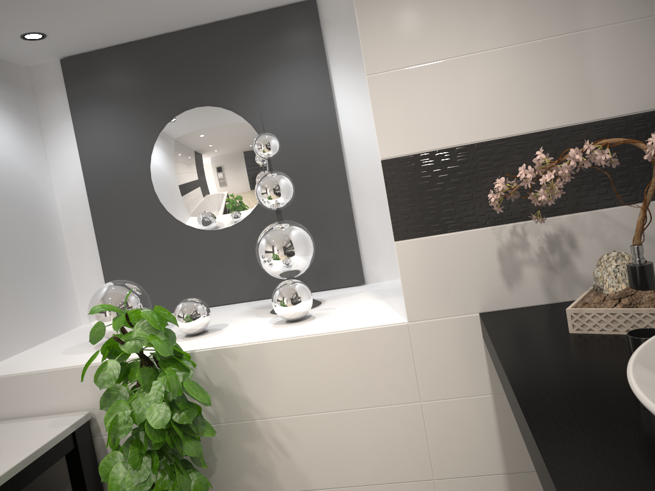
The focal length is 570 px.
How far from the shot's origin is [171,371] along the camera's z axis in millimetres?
1788

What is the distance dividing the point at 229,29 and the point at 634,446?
2475 mm

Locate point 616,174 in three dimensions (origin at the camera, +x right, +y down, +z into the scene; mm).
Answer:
(909, -163, 1781)

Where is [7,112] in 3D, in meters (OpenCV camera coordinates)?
(-1.56, -0.56, 2.76)

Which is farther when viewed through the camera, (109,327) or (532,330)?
(109,327)

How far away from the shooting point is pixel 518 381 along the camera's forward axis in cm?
125

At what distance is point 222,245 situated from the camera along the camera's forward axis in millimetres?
2870

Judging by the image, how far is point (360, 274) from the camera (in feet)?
9.09

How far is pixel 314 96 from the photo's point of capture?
2729mm

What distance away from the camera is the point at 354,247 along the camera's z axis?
2765 mm

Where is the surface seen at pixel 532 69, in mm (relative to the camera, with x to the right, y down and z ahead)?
(648, -498, 1793)

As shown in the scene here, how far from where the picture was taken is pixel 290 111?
2.75m

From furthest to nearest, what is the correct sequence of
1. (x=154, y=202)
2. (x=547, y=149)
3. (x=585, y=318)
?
(x=154, y=202), (x=547, y=149), (x=585, y=318)

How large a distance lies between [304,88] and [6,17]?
1.28 metres

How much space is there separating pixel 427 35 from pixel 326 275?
133 cm

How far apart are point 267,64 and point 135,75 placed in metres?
0.68

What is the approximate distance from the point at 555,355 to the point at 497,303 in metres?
0.51

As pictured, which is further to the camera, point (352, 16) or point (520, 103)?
point (352, 16)

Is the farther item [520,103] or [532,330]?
[520,103]

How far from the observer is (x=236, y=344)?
204 centimetres

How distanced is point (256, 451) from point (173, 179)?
1406 millimetres

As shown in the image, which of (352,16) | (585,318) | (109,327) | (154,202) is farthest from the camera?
(154,202)

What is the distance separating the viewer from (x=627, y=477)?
2.71 feet
